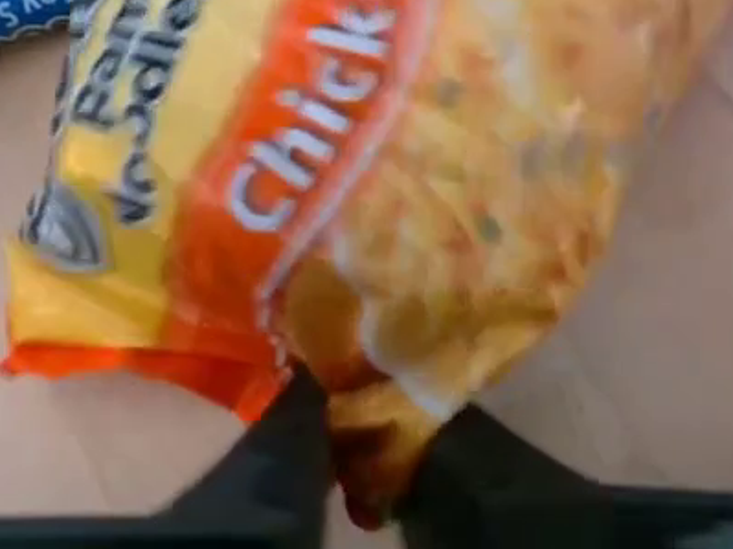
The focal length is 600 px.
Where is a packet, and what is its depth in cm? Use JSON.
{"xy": [353, 131], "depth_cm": 8.3}
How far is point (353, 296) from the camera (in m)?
0.084
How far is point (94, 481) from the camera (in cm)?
12.7
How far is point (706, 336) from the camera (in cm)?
10.5
